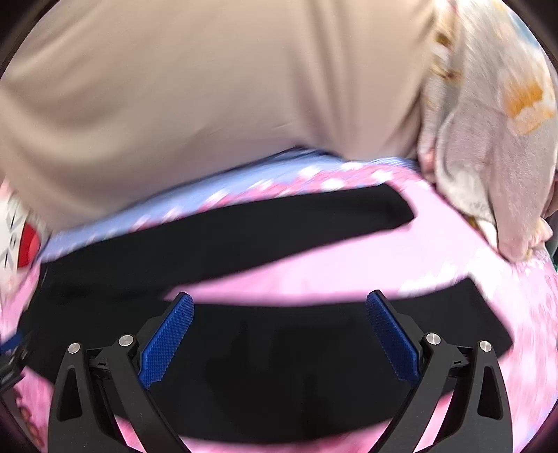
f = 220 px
(1) How far is point (103, 253) from me, looking through this camera?
Solution: 30 centimetres
(2) Say which is more distant from the camera: point (102, 256) or point (178, 371).
Solution: point (102, 256)
(3) Find the depth of point (423, 247).
Solution: 26 centimetres
(4) From where this photo was taken, how far away is point (338, 275)?
Solution: 26 centimetres
(5) I want to know how far point (239, 402) is from the camera.
Solution: 15 centimetres
